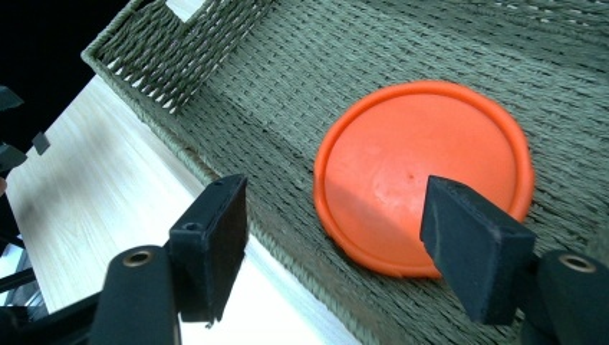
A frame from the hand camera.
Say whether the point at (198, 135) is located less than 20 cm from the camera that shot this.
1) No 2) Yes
1)
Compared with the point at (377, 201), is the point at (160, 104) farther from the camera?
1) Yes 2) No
1)
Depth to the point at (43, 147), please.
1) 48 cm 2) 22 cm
1)
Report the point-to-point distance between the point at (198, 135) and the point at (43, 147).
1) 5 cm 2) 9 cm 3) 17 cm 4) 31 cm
4)
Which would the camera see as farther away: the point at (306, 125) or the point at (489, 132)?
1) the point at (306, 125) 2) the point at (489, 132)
1)
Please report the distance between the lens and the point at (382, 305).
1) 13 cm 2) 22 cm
2)
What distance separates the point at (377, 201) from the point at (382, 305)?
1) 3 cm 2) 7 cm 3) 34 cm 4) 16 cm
2)
